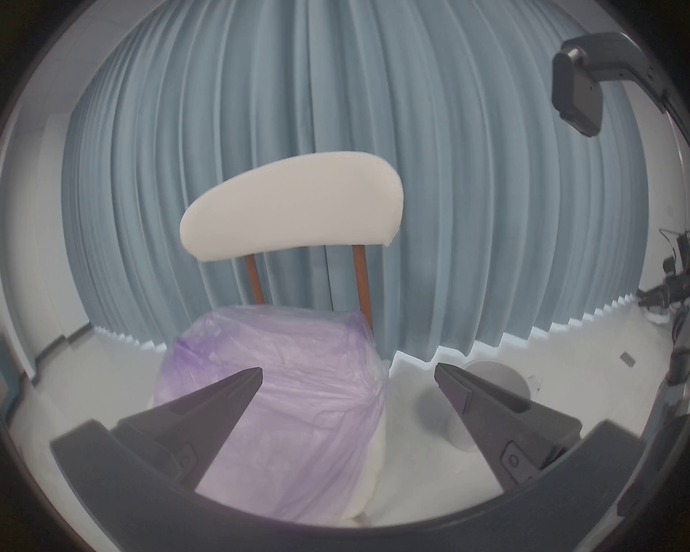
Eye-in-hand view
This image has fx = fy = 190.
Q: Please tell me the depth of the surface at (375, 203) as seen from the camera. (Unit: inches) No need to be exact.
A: The surface at (375, 203) sits about 12 inches away.
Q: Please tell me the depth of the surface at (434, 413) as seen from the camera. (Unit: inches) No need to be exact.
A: The surface at (434, 413) sits about 21 inches away.
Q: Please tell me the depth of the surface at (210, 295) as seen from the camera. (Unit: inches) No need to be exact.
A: The surface at (210, 295) sits about 28 inches away.
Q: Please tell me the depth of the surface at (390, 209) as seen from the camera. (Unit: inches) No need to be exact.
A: The surface at (390, 209) sits about 12 inches away.
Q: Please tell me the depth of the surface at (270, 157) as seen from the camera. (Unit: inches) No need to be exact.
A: The surface at (270, 157) sits about 20 inches away.
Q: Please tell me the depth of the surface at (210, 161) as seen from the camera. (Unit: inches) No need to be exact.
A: The surface at (210, 161) sits about 22 inches away.
